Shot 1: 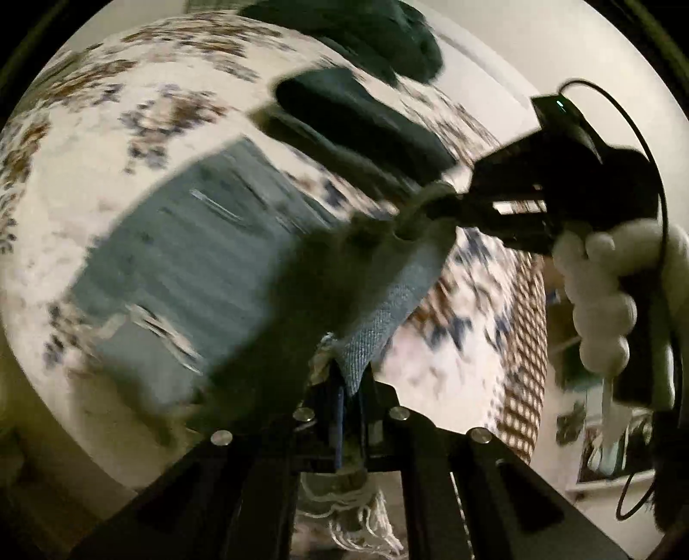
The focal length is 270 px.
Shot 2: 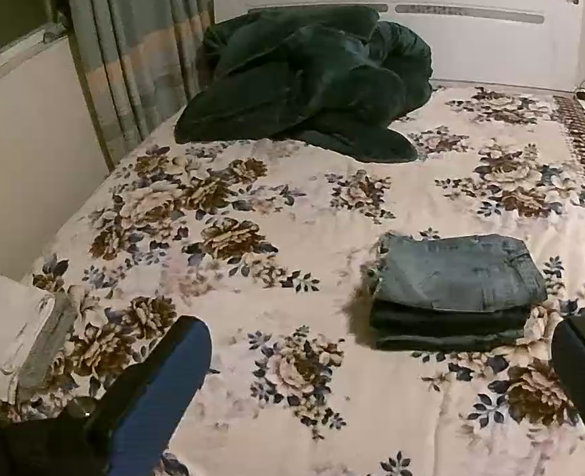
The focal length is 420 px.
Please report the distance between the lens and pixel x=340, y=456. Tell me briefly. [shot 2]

Depth: 67.2cm.

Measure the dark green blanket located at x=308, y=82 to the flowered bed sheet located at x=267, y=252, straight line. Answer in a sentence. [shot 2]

It's about 62.1cm.

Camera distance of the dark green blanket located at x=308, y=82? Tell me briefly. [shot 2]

Roughly 131.3cm from the viewpoint.

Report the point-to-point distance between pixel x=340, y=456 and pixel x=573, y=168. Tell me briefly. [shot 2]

Roughly 115.9cm in a straight line.

